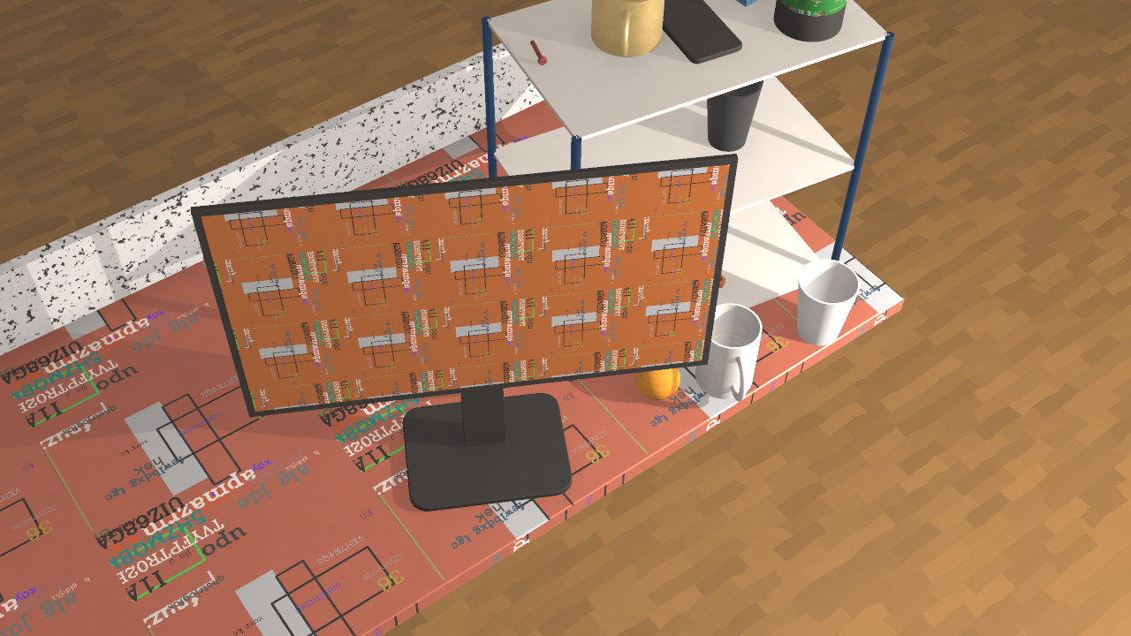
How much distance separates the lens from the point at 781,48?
168.3 centimetres

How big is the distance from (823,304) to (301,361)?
734 millimetres

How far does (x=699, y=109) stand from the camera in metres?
1.948

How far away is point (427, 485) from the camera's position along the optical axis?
5.849ft

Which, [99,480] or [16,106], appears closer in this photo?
[99,480]

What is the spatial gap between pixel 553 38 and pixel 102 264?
0.758 meters

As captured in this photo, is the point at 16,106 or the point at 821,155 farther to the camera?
the point at 16,106

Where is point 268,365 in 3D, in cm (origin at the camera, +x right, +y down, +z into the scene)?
(-36.1, 5.7, 161.4)

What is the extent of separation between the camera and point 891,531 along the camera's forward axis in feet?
9.185

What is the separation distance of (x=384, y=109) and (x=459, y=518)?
0.694 meters

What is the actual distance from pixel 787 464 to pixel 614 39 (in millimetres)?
1484

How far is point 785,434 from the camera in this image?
295.9cm

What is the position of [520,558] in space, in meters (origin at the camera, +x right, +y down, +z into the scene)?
(-0.092, 0.497, 2.747)

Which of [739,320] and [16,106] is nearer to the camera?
[739,320]

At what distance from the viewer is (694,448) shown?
2.932 meters

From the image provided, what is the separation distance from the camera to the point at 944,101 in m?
3.703

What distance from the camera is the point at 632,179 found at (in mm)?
1470
